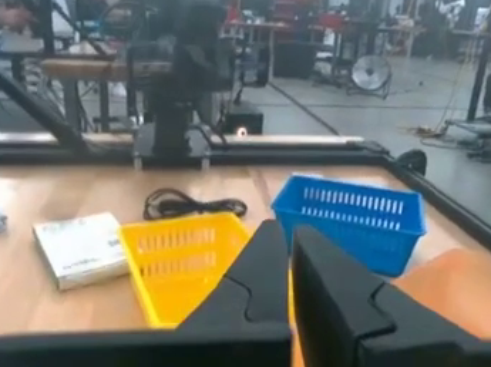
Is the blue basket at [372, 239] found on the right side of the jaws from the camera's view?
Yep.
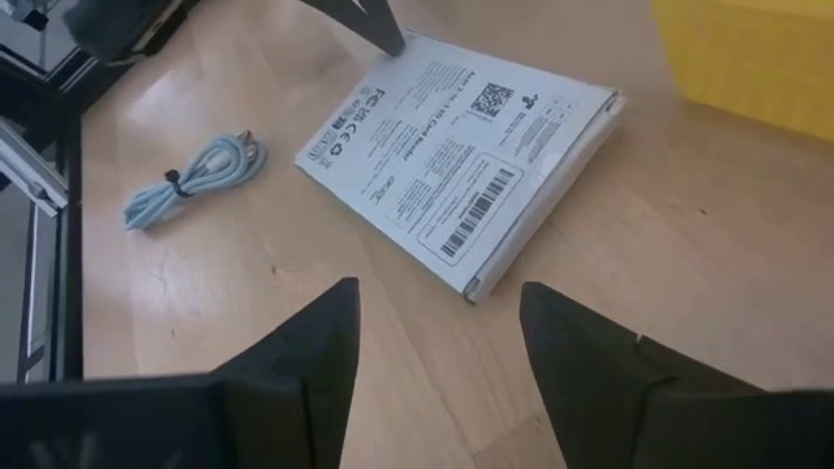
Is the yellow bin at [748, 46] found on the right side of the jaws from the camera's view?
Yep.
